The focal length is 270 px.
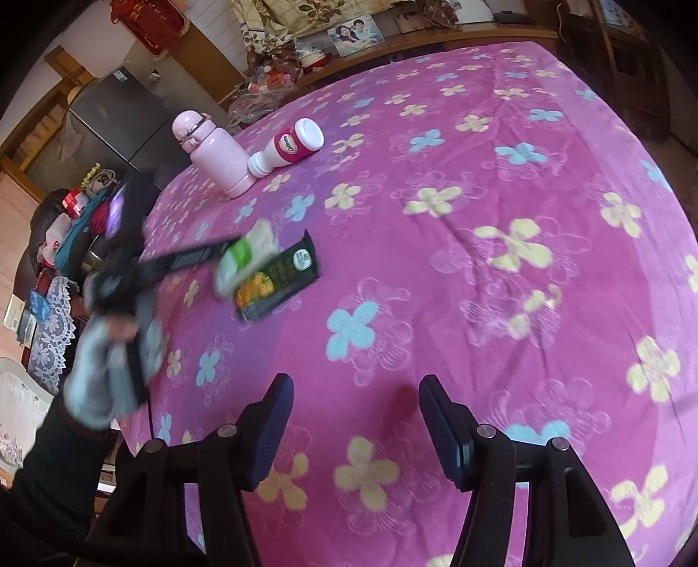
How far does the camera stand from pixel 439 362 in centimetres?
13.2

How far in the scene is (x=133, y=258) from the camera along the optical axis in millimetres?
158

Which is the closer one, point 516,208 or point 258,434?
point 258,434

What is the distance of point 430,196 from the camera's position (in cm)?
18.4

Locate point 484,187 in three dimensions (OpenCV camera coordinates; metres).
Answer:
(0.096, -0.088, 0.165)

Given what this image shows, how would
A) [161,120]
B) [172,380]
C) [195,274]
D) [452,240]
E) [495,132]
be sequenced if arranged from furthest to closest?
1. [161,120]
2. [195,274]
3. [172,380]
4. [495,132]
5. [452,240]

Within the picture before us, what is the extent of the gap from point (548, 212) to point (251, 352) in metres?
0.240

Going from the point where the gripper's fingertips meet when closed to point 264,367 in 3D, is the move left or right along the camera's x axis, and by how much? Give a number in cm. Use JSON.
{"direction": "left", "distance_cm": 6.7}

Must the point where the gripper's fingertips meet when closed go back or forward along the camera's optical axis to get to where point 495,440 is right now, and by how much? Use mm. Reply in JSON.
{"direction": "back", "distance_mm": 62}

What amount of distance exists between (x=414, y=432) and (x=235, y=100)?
1.754m

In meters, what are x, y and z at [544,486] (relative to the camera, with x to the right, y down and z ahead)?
(0.055, 0.051, 0.049)

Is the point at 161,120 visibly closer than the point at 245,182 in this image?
No

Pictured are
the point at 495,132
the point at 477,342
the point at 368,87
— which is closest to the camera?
the point at 477,342

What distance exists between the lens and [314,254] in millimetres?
201

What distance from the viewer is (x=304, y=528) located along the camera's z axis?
119 millimetres

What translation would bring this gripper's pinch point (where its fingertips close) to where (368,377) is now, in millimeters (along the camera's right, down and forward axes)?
(8, 3, 18)

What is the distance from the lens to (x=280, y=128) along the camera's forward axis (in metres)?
0.467

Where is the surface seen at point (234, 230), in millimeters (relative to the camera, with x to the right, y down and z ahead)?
(-155, -101, 315)

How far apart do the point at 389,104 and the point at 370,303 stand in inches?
12.37

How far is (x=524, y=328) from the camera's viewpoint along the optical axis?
0.117m

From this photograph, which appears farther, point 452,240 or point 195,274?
point 195,274

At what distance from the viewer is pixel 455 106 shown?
0.229 metres

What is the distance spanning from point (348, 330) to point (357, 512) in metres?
0.110

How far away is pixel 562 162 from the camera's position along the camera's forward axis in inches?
5.49

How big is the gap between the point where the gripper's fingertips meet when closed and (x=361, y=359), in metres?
0.026

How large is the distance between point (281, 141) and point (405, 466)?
354mm

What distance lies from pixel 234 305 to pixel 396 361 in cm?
17.0
